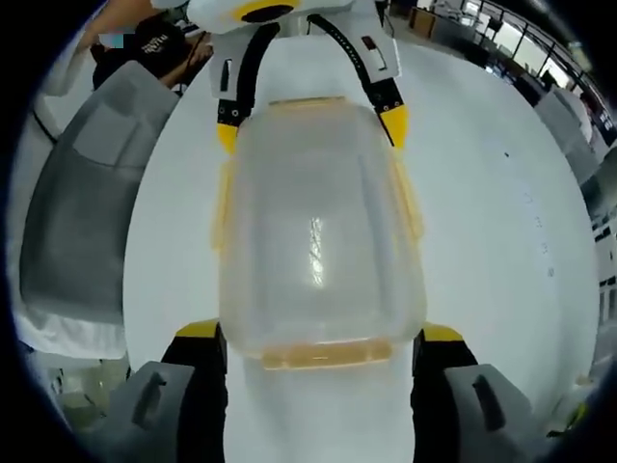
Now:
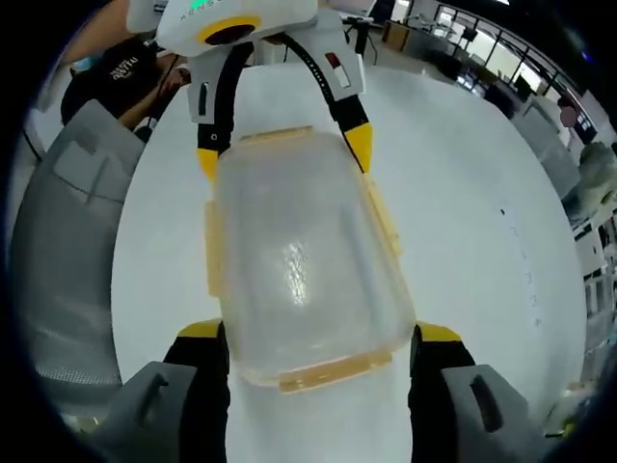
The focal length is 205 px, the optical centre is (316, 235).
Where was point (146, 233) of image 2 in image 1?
[180, 146]
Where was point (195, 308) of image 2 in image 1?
[212, 188]
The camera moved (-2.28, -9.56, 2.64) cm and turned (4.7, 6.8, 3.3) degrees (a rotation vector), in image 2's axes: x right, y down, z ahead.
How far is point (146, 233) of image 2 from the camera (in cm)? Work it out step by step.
Match in image 1: (180, 146)
Lens distortion: too large to triangulate
Depth by eye ≈ 18.2 cm
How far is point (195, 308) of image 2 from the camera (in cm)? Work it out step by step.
Match in image 1: (212, 188)
Lens distortion: too large to triangulate
Depth by eye ≈ 15.8 cm
